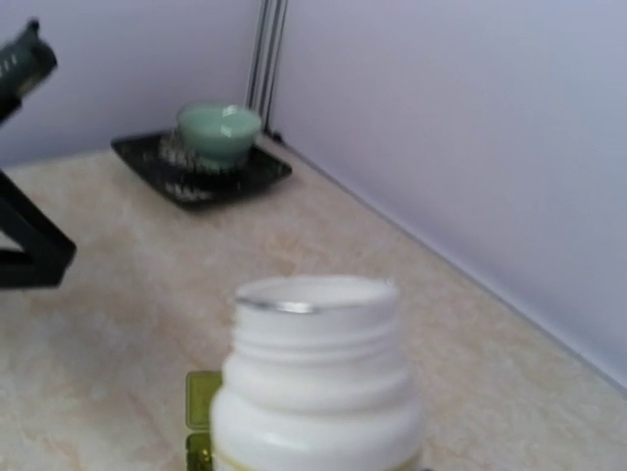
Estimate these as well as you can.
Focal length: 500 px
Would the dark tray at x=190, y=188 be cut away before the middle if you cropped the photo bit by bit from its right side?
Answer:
No.
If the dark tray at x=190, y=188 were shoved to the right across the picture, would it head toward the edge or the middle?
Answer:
The middle.
